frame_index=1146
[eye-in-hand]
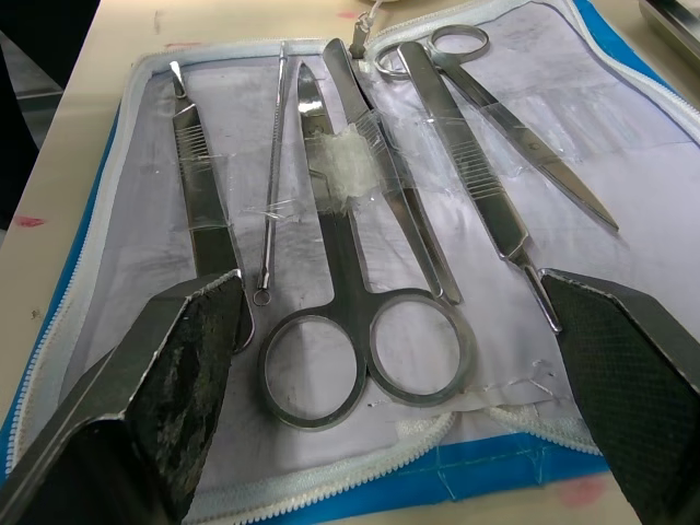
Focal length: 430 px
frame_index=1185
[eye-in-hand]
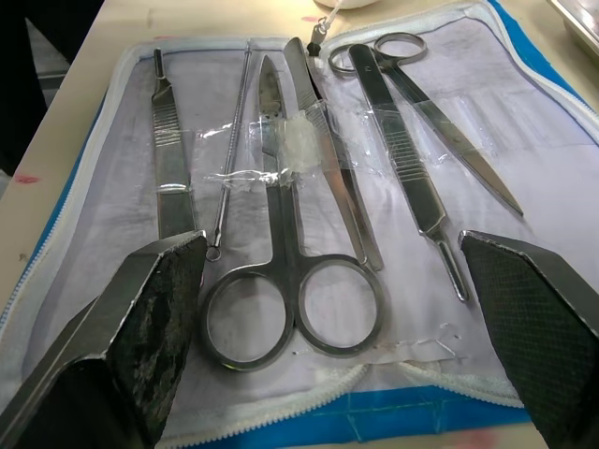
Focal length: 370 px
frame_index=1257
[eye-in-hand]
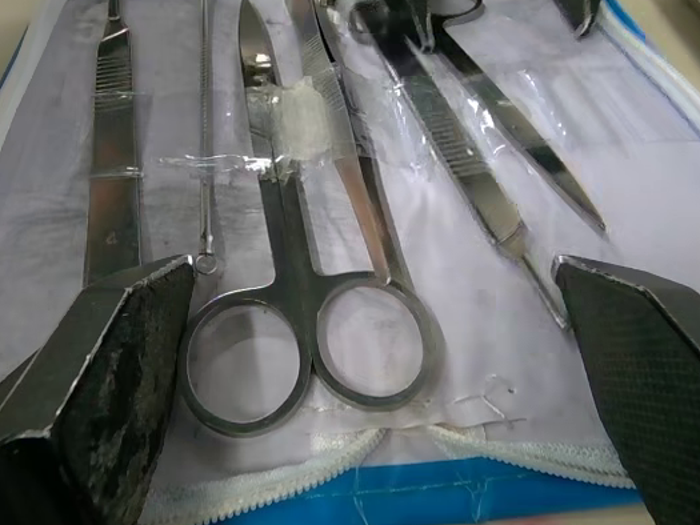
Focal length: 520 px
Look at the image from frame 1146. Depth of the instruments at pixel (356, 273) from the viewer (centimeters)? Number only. 10.6
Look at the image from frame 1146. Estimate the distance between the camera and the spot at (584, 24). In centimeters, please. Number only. 16.8
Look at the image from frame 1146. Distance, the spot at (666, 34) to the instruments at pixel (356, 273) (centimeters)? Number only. 16.0
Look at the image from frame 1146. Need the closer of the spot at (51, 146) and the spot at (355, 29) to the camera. spot at (51, 146)
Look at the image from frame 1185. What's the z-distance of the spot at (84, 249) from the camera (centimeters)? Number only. 10.0
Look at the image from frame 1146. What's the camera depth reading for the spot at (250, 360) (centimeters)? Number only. 9.5
